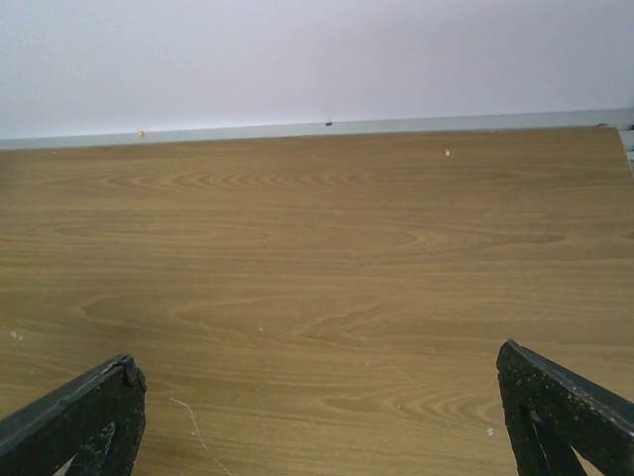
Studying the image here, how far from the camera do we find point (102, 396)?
3.02 inches

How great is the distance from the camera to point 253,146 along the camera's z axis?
0.48m

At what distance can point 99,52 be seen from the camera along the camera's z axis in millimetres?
435

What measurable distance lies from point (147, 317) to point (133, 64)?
0.953ft

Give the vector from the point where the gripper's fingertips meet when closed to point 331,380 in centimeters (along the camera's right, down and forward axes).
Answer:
(1.1, 9.2, 24.8)

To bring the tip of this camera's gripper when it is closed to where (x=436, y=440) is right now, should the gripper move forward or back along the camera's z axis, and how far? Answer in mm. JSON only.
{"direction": "forward", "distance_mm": 214}

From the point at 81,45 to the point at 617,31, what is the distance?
55.0cm

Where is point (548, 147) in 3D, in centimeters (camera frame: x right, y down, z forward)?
(24.8, -9.9, 41.4)

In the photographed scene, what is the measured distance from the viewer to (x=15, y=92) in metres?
0.51

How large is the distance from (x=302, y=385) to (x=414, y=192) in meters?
0.23

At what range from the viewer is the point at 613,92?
422 millimetres

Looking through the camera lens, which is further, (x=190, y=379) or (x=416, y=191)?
(x=416, y=191)

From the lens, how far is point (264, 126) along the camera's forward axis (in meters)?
0.52

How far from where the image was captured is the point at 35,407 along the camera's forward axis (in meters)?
0.07

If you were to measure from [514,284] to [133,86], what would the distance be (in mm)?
489

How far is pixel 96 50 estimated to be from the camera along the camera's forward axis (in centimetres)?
43.3

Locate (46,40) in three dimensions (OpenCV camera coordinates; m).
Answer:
(-0.303, -0.221, 0.426)

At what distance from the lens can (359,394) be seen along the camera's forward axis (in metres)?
0.34

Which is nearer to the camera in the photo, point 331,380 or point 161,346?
point 331,380

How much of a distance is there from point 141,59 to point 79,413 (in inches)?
18.41

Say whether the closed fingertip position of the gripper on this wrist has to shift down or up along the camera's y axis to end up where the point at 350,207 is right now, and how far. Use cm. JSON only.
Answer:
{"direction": "up", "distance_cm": 6.7}

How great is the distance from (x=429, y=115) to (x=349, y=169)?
0.13 m

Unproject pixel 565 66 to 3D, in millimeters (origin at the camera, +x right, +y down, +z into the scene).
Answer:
(257, -179, 399)

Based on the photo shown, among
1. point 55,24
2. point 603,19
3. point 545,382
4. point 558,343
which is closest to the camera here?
point 545,382

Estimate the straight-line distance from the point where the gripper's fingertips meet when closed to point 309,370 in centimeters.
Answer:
26.9

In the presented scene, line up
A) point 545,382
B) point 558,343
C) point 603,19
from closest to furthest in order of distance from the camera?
point 545,382 < point 558,343 < point 603,19

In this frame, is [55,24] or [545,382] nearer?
[545,382]
